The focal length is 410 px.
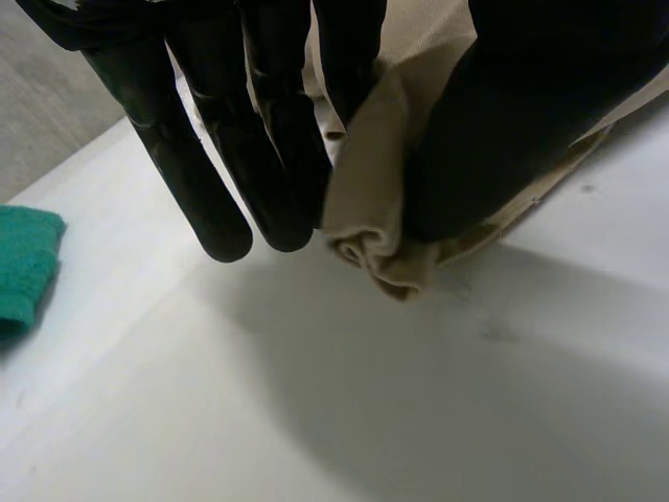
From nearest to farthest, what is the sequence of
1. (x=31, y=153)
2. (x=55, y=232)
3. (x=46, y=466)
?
(x=46, y=466) → (x=55, y=232) → (x=31, y=153)

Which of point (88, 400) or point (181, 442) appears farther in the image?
point (88, 400)

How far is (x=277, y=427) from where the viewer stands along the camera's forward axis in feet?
0.401

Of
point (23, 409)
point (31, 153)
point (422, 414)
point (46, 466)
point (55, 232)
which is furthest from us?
point (31, 153)

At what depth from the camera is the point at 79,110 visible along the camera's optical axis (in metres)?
0.598

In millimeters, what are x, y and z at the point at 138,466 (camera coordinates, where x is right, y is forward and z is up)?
(-62, 129, -67)

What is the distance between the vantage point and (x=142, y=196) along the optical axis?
0.297m

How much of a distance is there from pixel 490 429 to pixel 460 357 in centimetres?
2.2

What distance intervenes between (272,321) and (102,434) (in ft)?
0.231

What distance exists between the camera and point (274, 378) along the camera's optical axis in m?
0.134

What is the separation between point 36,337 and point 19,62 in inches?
20.47

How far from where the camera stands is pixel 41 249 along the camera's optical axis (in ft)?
0.875

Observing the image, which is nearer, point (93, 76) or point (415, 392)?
point (415, 392)

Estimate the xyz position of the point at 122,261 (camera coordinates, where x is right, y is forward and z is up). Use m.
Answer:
(-0.121, 0.233, -0.004)

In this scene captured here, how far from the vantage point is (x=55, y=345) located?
196 millimetres

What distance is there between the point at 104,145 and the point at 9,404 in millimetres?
434

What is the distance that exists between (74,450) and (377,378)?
0.111 m

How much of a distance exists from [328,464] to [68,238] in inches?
11.11

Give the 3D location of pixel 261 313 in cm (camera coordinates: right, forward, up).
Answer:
(-2.8, 15.7, -2.3)

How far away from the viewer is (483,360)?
117 millimetres

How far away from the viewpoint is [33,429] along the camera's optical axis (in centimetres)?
15.8

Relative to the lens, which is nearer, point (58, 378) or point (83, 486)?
point (83, 486)

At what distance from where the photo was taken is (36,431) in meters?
0.157
